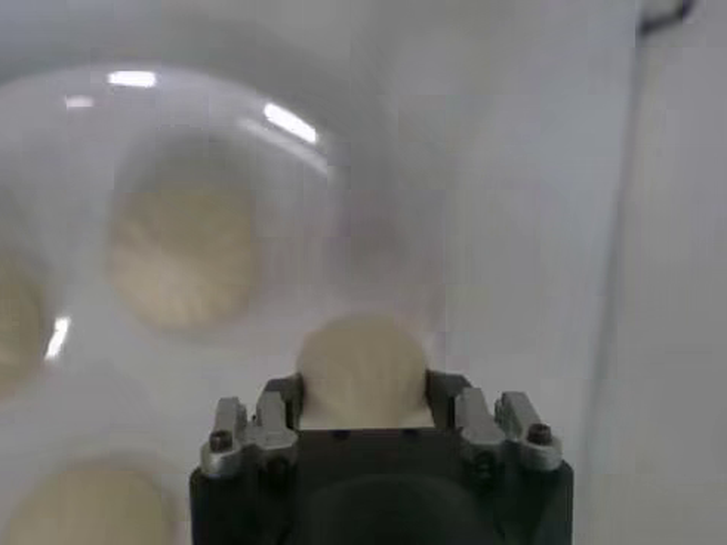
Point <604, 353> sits 14.3 in from the camera.
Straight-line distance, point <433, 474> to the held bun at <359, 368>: 3.4 in.
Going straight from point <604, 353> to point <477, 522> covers 11.2 in.
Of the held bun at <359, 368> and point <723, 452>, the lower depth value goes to the held bun at <359, 368>.
